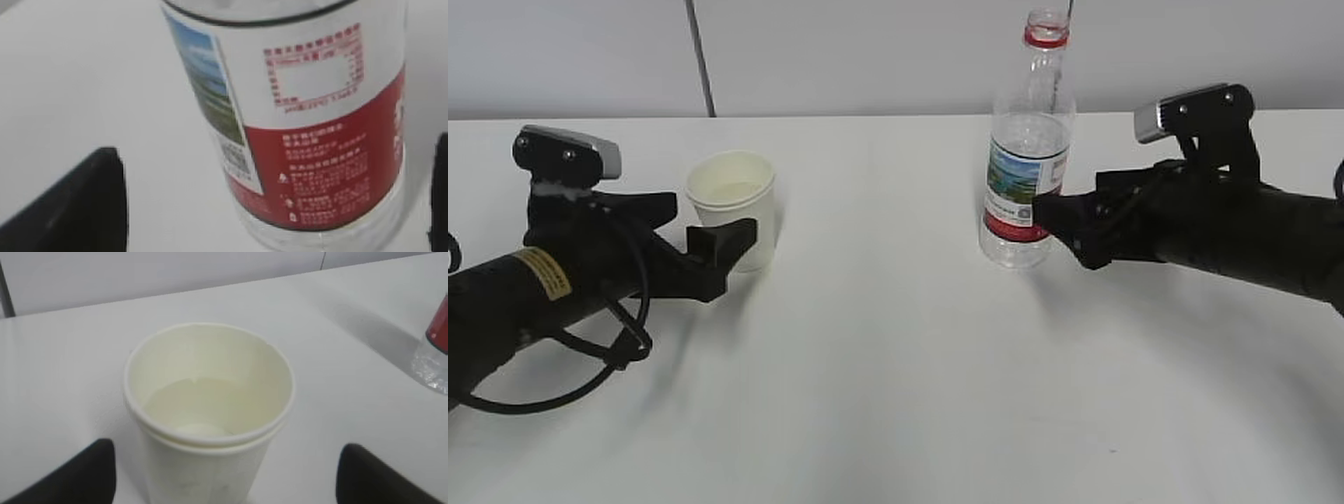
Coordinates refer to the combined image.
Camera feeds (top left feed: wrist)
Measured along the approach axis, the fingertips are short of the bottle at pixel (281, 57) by 18 mm.
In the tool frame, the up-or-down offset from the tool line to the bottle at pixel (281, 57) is 20 mm up.
